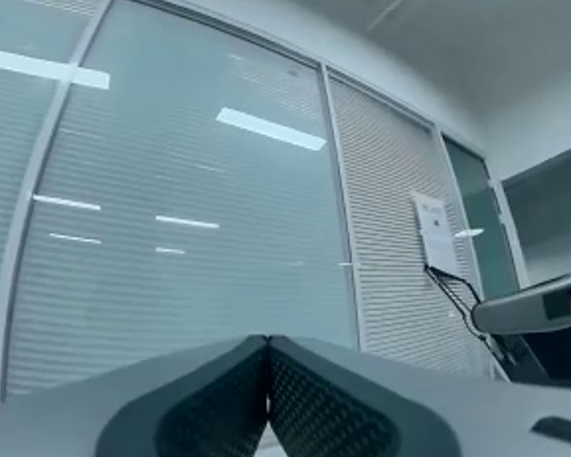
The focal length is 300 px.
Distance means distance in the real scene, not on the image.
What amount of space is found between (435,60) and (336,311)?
2.862m

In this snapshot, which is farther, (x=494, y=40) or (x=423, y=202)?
(x=494, y=40)

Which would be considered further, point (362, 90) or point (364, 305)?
point (362, 90)

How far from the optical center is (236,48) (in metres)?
1.179

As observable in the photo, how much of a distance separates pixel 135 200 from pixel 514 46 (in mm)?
3686

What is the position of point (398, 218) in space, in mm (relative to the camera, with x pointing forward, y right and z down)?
(1410, 546, -42)

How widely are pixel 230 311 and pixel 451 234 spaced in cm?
139.4

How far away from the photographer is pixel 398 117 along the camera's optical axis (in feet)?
5.747

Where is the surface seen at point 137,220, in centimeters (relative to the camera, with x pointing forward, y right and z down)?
(77.5, -41.2, -1.7)

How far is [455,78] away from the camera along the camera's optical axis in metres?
2.792

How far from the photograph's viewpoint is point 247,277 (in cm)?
91.1

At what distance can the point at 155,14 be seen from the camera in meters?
0.993

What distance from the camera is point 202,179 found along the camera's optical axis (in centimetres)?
92.0

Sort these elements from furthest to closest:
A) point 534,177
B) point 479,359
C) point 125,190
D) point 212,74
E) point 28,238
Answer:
point 534,177 > point 479,359 > point 212,74 > point 125,190 > point 28,238

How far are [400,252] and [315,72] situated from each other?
39.36 inches

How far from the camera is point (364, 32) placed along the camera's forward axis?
194.7 centimetres

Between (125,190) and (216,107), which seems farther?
(216,107)

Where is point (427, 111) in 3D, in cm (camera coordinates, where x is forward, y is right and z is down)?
(205.7, 109.4, -86.6)

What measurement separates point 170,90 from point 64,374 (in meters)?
0.933

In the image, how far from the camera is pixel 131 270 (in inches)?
28.89

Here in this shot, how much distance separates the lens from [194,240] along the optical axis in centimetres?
85.3

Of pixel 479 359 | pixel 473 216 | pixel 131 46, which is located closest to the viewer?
pixel 131 46

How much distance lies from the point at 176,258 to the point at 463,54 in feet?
11.172
